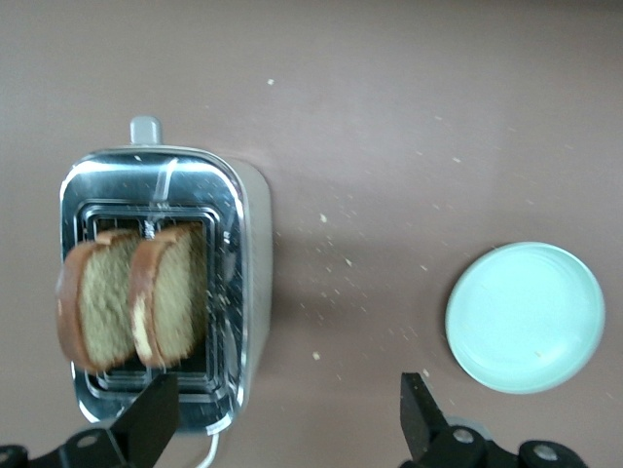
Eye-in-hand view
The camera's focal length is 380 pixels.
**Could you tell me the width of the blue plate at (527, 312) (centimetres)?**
It's about 20.3 centimetres across.

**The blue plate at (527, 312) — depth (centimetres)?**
Depth: 49.3 centimetres.

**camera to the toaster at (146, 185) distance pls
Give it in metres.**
Looks like 0.292 metres.

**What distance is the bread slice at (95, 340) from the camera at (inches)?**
Depth: 10.9 inches.

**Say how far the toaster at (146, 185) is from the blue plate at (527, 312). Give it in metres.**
I get 0.477 metres.

